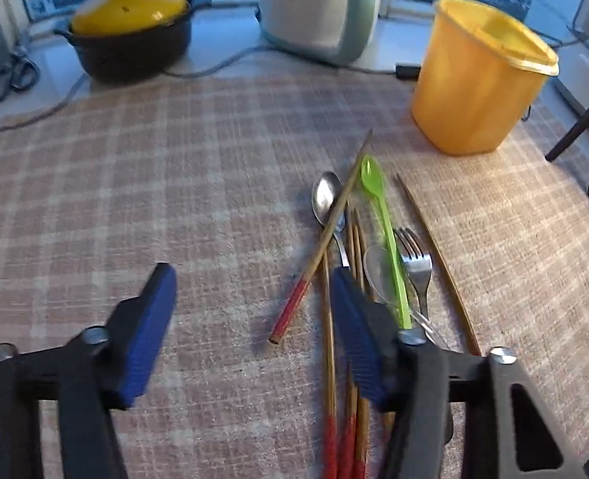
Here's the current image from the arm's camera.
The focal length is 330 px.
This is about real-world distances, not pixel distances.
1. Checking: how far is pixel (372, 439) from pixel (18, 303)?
~26.9 cm
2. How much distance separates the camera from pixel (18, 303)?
~18.4 cm
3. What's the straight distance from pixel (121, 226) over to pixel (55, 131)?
~15.7 cm
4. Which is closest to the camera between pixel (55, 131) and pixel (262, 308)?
Pixel (262, 308)
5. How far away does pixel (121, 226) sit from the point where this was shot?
~23.2 cm
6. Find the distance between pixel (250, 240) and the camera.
~24.5 cm
